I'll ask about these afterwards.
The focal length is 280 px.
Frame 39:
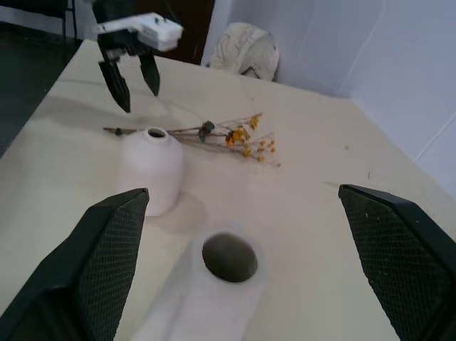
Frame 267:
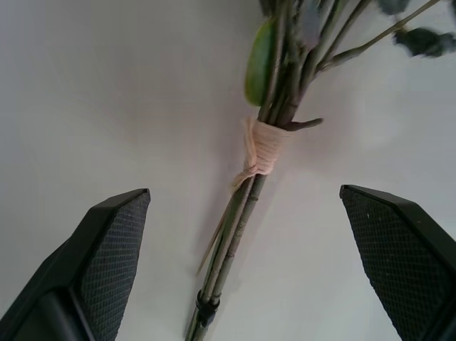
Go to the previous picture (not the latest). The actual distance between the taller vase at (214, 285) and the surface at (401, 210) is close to four inches.
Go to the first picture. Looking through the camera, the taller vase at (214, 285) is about five inches away.
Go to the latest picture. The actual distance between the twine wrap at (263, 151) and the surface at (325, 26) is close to two inches.
